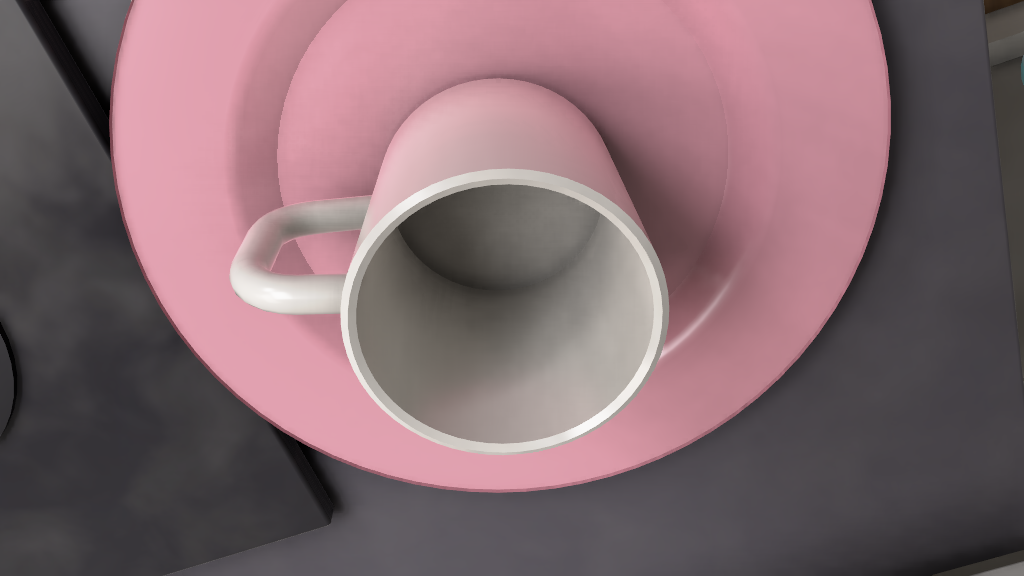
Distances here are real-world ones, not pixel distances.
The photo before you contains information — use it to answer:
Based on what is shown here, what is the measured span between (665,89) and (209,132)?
0.499ft

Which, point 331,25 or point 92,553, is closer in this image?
point 331,25

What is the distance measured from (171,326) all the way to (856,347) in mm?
265

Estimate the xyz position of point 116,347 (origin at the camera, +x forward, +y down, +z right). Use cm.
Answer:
(33.9, 2.2, -14.6)

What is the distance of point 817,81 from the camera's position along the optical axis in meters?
0.299

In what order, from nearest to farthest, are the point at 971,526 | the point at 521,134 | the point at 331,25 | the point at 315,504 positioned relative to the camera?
the point at 521,134
the point at 331,25
the point at 315,504
the point at 971,526

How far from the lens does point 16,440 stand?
356 mm

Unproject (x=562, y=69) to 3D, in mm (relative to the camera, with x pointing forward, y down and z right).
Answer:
(305, -73, 17)

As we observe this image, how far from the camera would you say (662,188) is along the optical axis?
0.326 m

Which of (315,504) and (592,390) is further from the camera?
(315,504)

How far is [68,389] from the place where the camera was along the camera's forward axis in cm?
34.6

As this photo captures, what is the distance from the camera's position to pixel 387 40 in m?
0.298

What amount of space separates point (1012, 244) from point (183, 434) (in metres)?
0.735

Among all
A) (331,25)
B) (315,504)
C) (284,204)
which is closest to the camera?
(331,25)

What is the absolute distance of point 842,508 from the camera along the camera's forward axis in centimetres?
40.6

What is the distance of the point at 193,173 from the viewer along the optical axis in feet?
1.002

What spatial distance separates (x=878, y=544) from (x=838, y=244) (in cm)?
16.8

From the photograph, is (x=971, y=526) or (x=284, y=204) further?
(x=971, y=526)

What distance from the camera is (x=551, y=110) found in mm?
278

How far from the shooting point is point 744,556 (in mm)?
417

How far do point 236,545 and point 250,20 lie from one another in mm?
219

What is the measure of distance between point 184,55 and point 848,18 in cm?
20.9

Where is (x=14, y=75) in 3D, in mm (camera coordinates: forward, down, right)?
(291, -68, -158)
